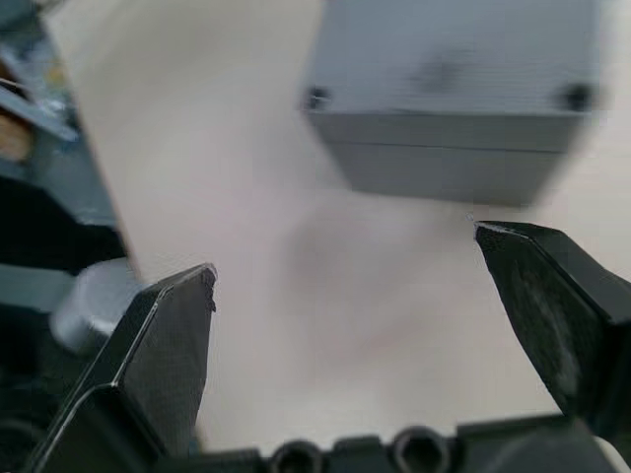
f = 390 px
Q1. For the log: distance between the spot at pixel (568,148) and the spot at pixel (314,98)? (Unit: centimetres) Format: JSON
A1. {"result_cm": 6.4}

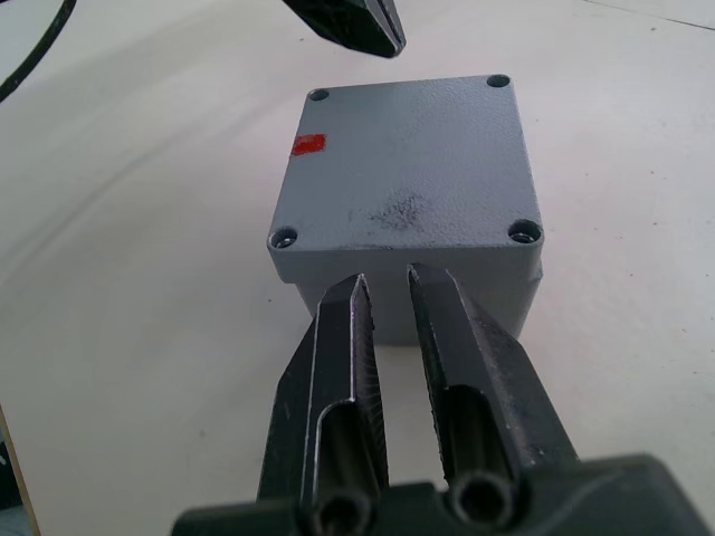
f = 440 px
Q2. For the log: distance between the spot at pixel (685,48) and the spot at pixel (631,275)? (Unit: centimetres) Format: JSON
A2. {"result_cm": 16.7}

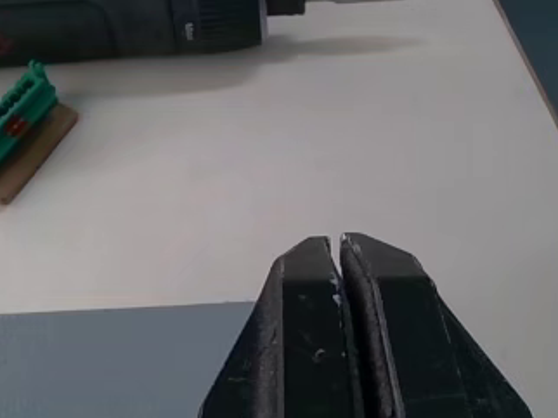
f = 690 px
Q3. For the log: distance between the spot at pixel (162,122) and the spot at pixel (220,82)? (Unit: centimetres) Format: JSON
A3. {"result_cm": 2.7}

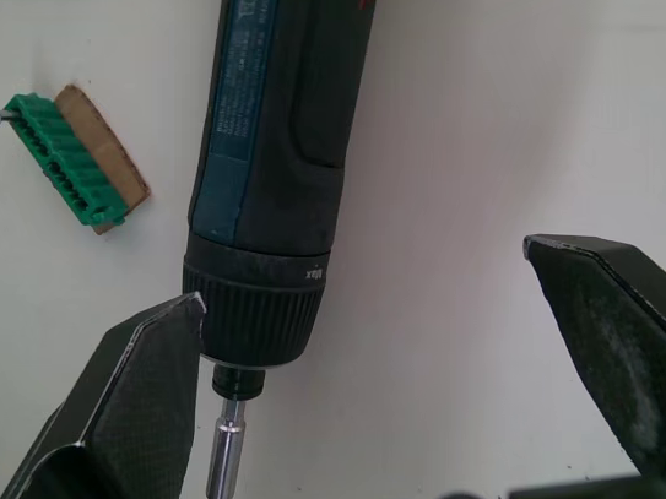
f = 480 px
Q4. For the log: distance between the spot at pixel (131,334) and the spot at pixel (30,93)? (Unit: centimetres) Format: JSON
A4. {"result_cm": 11.4}

